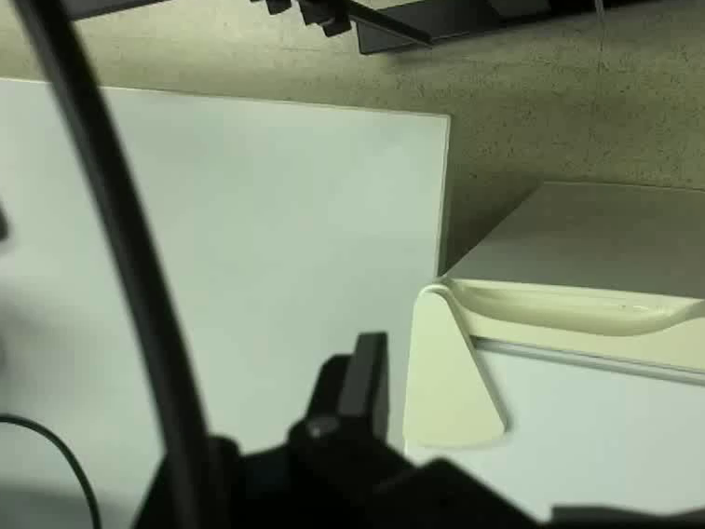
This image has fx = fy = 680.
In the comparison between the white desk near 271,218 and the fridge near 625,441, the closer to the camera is the fridge.
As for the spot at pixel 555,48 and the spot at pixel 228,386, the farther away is the spot at pixel 555,48.
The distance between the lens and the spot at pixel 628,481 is forty-three centimetres.
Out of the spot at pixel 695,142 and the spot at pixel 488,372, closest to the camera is the spot at pixel 488,372.
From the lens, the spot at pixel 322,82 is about one hundred thirty-seven centimetres away.
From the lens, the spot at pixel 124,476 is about seventy-eight centimetres away.
